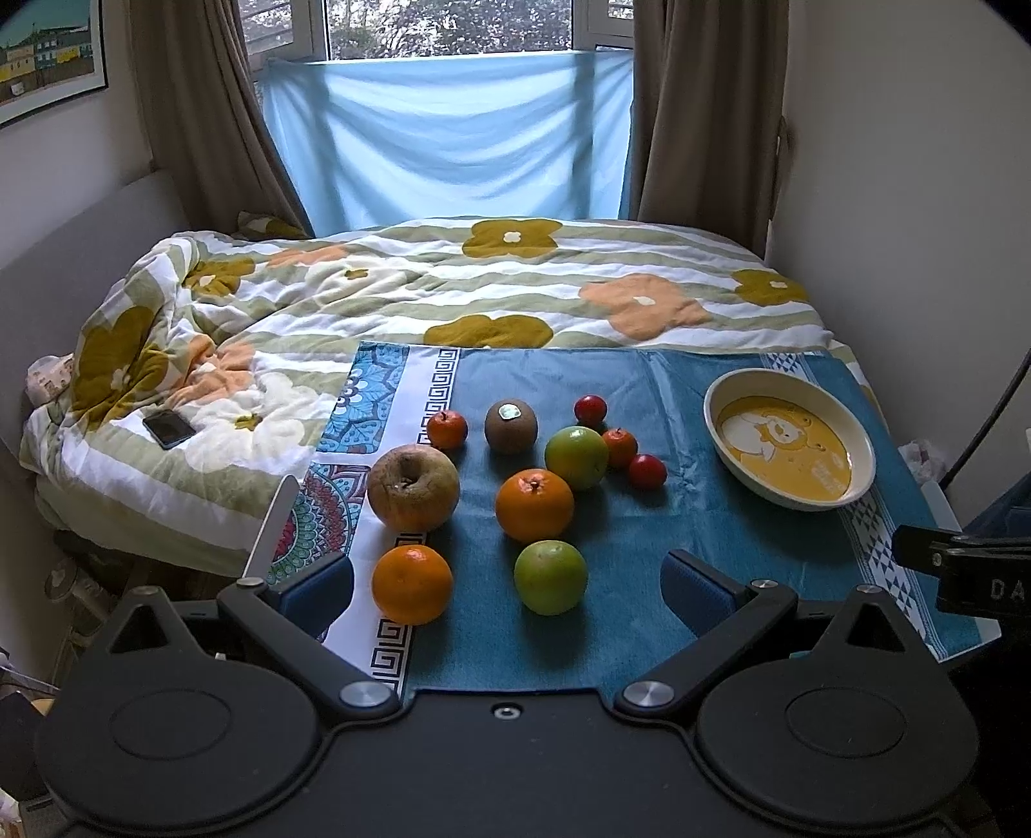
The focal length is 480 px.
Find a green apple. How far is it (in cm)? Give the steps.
Pixel: (549, 574)
Edge pixels: (550, 540), (550, 615)
Span in pixels = 615 - 540 = 75 px
Physical span ~ 5.3 cm
Depth = focal length * physical span / span in pixels = 480 * 5.3 / 75 = 33.9 cm
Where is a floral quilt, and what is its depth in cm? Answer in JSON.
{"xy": [241, 332], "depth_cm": 101.3}
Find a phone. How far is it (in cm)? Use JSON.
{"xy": [166, 426], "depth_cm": 78.0}
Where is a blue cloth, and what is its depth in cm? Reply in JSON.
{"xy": [385, 140], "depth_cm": 142.4}
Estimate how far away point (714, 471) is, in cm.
42.8
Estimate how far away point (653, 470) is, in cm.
41.2
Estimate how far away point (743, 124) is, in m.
1.198
